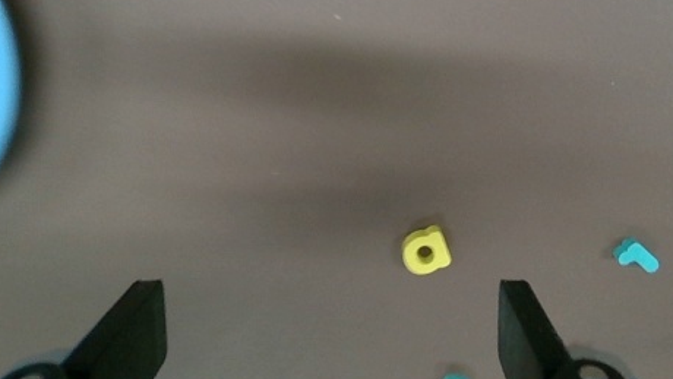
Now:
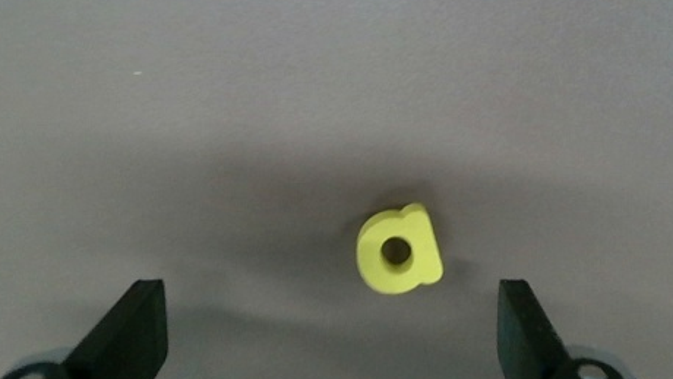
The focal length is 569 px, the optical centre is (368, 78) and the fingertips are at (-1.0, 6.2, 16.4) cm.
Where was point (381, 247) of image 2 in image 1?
[416, 251]
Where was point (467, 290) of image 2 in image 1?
[464, 267]
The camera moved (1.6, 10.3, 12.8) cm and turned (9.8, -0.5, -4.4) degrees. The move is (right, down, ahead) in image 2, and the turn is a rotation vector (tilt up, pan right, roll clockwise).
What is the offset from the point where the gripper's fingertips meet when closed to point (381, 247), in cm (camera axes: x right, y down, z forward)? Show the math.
Same point in image 1: (416, 251)
Lens distortion: small
Without the rotation = (416, 251) rotated by (-9.8, 0.5, 4.4) degrees = (406, 368)
Disparity in y = 368 - 247 = 121 px
Pixels from centre = 368 - 78 = 290 px
Depth = (focal length * move down - pixels from centre * move ahead) / disparity = (569 * 10.3 - 290 * 12.8) / 121 = (5860.7 - 3712) / 121 = 2148.7 / 121 = 17.8 cm
Right of the camera = (x - centre x) * depth / focal length = (381 - 368) * 17.8 / 569 = 0.4 cm
Down from the camera = (y - centre y) * depth / focal length = (247 - 78) * 17.8 / 569 = 5.3 cm
Offset = (right, down, depth) - fingertips = (0.4, 5.3, 17.8) - (-1.0, 6.2, 16.4) = (1.4, -0.9, 1.4) cm
Is that point where the fingertips would close? maybe
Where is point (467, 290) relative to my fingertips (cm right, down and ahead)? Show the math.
Same point in image 1: (464, 267)
Lens distortion: small
Without the rotation = (464, 267) rotated by (-9.8, 0.5, 4.4) degrees = (457, 391)
Disparity in y = 391 - 290 = 101 px
Pixels from centre = 391 - 78 = 313 px
Depth = (focal length * move down - pixels from centre * move ahead) / disparity = (569 * 10.3 - 313 * 12.8) / 101 = (5860.7 - 4006.4) / 101 = 1854.3 / 101 = 18.4 cm
Right of the camera = (x - centre x) * depth / focal length = (467 - 368) * 18.4 / 569 = 3.2 cm
Down from the camera = (y - centre y) * depth / focal length = (290 - 78) * 18.4 / 569 = 6.9 cm
Offset = (right, down, depth) - fingertips = (3.2, 6.9, 18.4) - (-1.0, 6.2, 16.4) = (4.2, 0.7, 2.0) cm
Is that point where the fingertips would close? no
